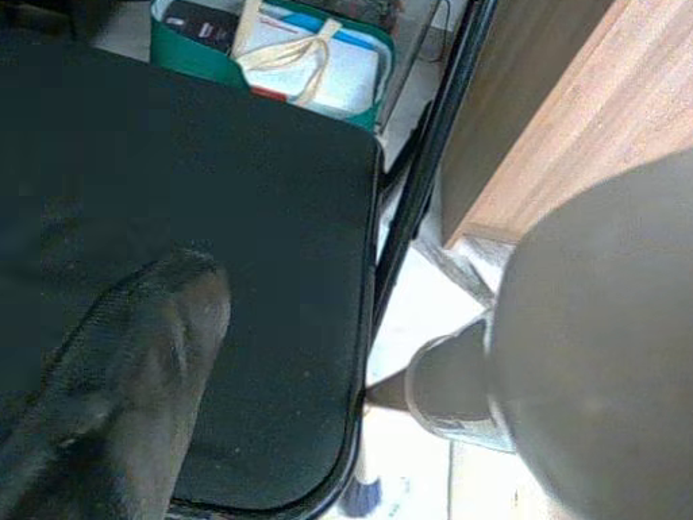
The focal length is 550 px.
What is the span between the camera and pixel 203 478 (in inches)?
12.42

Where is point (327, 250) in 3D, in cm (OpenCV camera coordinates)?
(-1.5, -0.7, 44.2)

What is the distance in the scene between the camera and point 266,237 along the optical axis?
1.415 feet

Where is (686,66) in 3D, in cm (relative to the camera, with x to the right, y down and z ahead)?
(42.0, -23.8, 65.8)

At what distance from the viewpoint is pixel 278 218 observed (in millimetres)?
447

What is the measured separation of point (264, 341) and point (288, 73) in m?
0.527

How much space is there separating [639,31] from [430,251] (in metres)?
0.484

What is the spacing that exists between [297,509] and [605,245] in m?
0.311

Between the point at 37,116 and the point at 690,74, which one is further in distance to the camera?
the point at 690,74

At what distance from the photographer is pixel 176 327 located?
0.251 ft

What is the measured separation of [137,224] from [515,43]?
0.697 metres

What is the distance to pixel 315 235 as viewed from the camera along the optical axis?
1.468ft

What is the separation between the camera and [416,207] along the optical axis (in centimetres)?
45.0

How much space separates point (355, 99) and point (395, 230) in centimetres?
40.4

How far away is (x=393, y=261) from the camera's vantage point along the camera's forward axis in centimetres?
47.0

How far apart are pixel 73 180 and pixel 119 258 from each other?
3.16 inches

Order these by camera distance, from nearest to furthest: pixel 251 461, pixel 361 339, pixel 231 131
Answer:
pixel 251 461, pixel 361 339, pixel 231 131

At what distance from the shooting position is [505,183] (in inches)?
33.58

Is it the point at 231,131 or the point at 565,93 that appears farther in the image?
the point at 565,93

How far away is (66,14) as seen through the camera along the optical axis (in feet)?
2.943

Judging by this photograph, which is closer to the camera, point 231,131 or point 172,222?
point 172,222

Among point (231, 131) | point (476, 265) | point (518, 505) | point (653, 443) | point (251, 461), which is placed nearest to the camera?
point (653, 443)

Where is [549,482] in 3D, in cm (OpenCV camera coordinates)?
(2.2, 2.5, 6.1)
